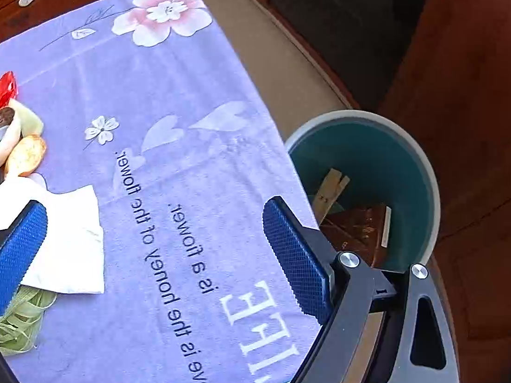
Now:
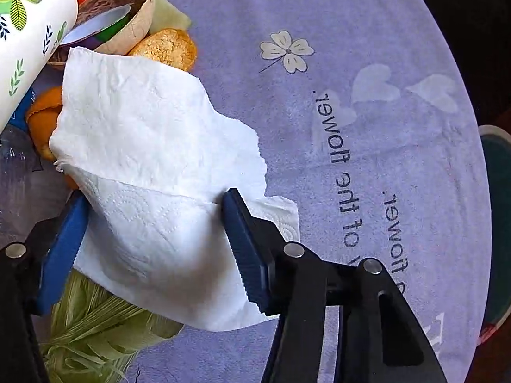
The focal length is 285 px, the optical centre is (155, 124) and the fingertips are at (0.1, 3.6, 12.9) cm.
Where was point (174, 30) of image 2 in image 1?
[32, 135]
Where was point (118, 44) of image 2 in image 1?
out of view
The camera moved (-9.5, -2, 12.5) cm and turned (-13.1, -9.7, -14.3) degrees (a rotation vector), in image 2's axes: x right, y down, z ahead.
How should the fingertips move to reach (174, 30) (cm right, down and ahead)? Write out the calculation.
Match in image 1: (32, 135)
Lens distortion: too large to triangulate
Depth by eye ≈ 20.1 cm
Right of the camera ≈ 1.4 cm
Down from the camera ≈ -6.9 cm
Offset = (right, down, depth) - fingertips = (1.4, -6.9, 20.1) - (0.1, 3.6, 12.9) = (1.3, -10.5, 7.2) cm
If I closed now, would that point be between the fingertips? no
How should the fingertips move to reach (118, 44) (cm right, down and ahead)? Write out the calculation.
Match in image 1: out of view, so can't triangulate
Depth by eye ≈ 17.7 cm
Right of the camera ≈ -2.4 cm
Down from the camera ≈ -5.1 cm
Offset = (right, down, depth) - fingertips = (-2.4, -5.1, 17.7) - (0.1, 3.6, 12.9) = (-2.5, -8.7, 4.8) cm
If I closed now, would that point be between the fingertips? no
